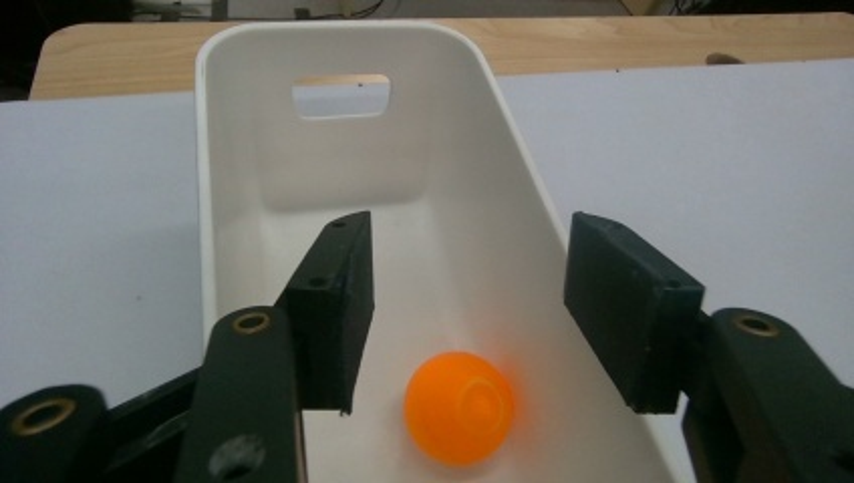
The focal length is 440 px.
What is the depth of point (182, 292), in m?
0.204
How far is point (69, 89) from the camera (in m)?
0.279
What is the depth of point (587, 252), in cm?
9.5
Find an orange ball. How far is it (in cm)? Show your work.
Pixel: (460, 409)
Edges: (433, 459), (483, 358)
Span in the image = √((483 − 433)² + (459 − 358)²) = 113 px
Actual span ≈ 4.4 cm
Depth = focal length × actual span / span in the image = 440 × 4.4 / 113 = 17.1 cm
